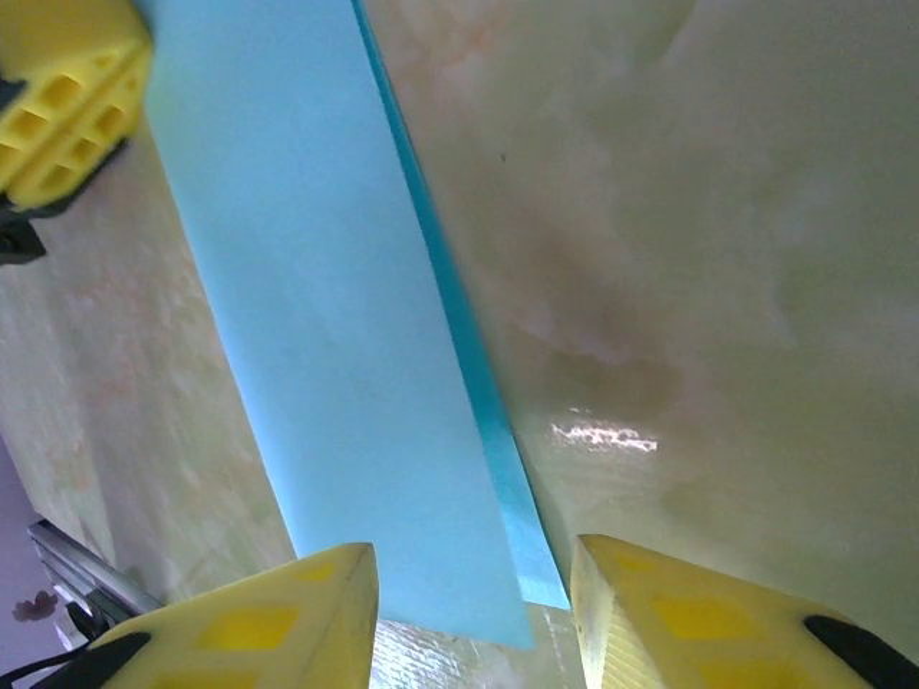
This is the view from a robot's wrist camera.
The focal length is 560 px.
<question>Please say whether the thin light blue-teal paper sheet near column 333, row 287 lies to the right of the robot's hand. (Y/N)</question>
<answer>N</answer>
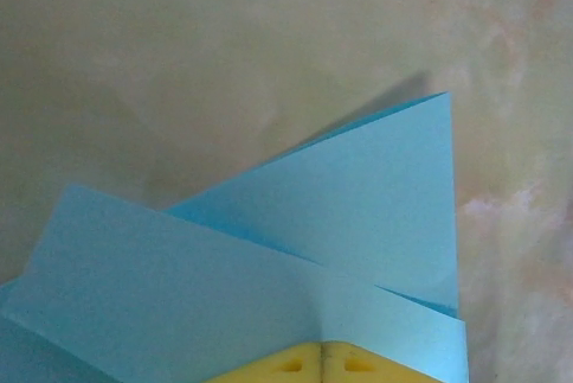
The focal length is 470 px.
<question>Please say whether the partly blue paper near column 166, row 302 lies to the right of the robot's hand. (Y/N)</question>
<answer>N</answer>
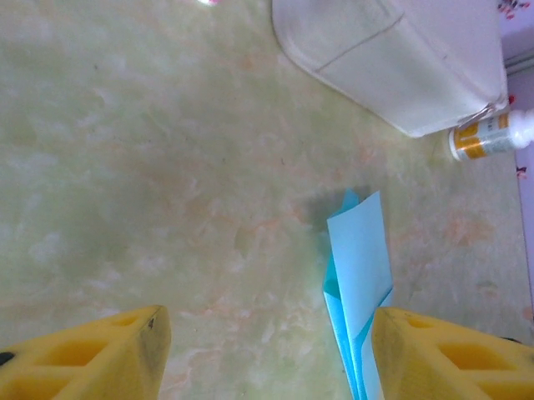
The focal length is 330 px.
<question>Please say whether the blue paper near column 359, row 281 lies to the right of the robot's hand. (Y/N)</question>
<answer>Y</answer>
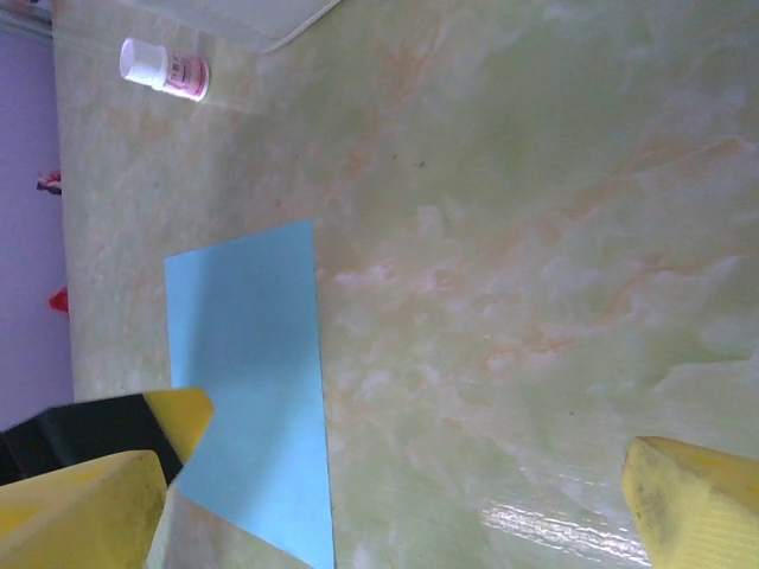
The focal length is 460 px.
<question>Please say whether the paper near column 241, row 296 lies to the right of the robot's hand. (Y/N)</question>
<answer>N</answer>
